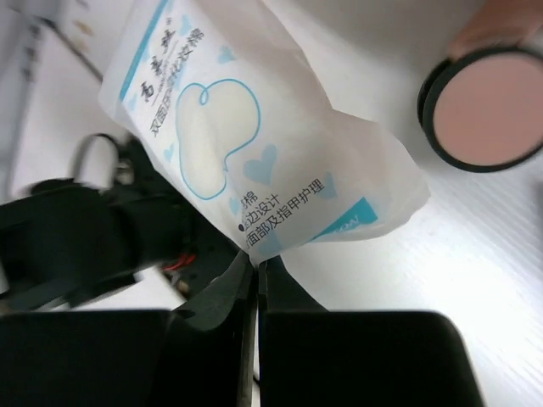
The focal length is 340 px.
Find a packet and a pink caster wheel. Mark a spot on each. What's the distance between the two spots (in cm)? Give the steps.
Packet: at (247, 144), depth ≈ 11.5 cm
Pink caster wheel: at (488, 105), depth ≈ 13.6 cm
Gap across the image ≈ 9.9 cm
Depth gap = 13.6 - 11.5 = 2.1 cm
Straight-line distance = √(gap across the image² + depth gap²) = √(9.9² + 2.1²) = 10.1 cm
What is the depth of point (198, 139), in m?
0.126
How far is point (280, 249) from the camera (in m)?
0.113
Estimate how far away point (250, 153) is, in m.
0.114
